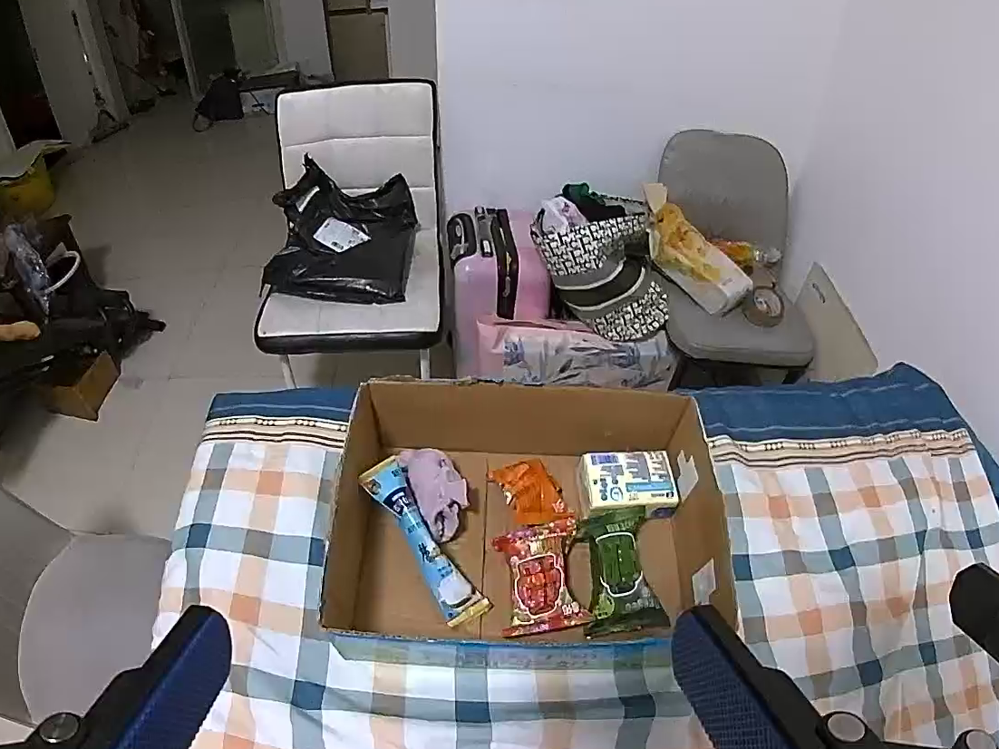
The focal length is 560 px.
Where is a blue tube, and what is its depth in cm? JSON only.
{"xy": [422, 545], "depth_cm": 51.3}
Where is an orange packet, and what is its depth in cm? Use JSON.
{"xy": [531, 491], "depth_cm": 53.2}
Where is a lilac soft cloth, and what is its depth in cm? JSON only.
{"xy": [438, 488], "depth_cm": 54.4}
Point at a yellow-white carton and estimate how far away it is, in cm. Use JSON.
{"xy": [628, 479], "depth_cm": 53.9}
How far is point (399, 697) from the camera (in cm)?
46.4
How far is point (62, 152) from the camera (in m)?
3.160
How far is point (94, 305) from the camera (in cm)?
163.0
